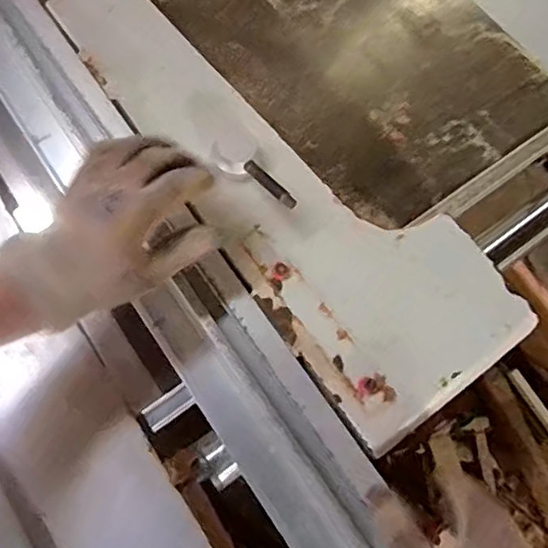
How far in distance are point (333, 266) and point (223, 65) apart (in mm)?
280

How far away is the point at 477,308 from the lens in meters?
0.526

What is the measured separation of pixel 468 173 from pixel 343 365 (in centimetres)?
27.5

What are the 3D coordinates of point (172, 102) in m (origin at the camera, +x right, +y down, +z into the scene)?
(-0.106, -0.180, 0.568)

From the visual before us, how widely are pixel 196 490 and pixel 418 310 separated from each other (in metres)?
0.533

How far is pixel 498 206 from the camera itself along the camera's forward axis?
0.668 metres

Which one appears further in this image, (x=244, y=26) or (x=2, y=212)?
(x=244, y=26)

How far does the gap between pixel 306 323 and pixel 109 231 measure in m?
0.196

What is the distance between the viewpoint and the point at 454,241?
54.1cm

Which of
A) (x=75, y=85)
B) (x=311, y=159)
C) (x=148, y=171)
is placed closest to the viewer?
(x=148, y=171)

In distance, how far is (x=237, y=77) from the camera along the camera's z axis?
0.627m

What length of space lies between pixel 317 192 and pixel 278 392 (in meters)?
0.195

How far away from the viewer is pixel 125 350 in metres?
0.519

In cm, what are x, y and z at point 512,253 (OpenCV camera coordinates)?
(26.3, -2.6, 65.5)

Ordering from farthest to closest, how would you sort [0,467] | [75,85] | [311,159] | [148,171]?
[311,159], [75,85], [0,467], [148,171]

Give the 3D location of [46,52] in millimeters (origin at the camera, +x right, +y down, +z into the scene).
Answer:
(-239, -233, 555)

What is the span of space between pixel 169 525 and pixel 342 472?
0.156 meters

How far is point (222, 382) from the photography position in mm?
538

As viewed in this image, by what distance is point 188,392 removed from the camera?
1.744 feet

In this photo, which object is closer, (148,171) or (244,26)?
(148,171)

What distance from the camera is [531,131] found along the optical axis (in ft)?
2.151

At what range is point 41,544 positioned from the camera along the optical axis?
0.475 metres

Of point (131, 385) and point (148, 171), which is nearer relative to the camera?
point (148, 171)
